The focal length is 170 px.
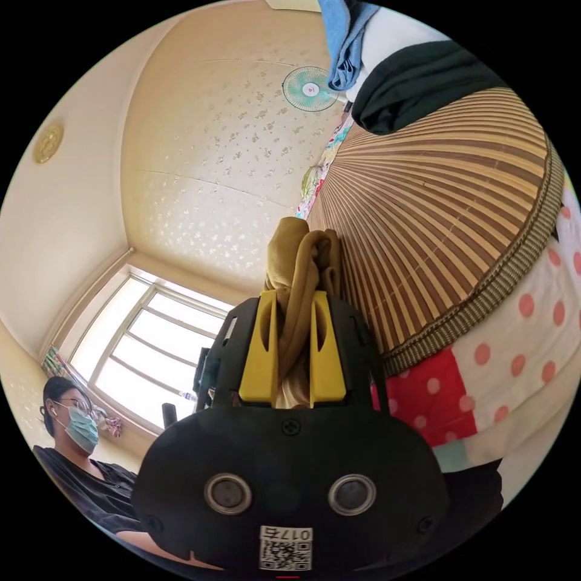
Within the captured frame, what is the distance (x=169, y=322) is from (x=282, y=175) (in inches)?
91.72

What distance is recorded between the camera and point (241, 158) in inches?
48.85

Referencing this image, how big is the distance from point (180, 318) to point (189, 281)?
1.848 ft

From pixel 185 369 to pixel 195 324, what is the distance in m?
0.661

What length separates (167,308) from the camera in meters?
2.174

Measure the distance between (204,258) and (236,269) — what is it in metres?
0.482

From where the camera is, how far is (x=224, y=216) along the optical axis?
5.559ft

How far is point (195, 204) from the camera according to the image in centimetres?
160.0

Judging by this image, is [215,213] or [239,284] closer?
[215,213]

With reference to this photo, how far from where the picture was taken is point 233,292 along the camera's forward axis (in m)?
2.415

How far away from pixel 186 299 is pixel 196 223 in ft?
3.860

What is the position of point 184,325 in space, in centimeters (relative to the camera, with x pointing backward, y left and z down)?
(-207.5, 149.6, 39.0)

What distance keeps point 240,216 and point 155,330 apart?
1894mm

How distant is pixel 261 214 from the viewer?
165.7 cm

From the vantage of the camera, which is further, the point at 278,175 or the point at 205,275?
the point at 205,275

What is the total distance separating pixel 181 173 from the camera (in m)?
1.322

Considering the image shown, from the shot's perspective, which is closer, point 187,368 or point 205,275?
point 187,368

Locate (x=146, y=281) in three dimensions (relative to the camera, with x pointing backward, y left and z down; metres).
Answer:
(-2.266, 2.483, -0.273)

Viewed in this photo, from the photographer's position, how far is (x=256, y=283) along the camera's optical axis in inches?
92.43

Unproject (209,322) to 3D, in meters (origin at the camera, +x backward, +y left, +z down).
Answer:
(-2.250, 1.183, 0.366)

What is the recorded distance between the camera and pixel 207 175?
1.363m
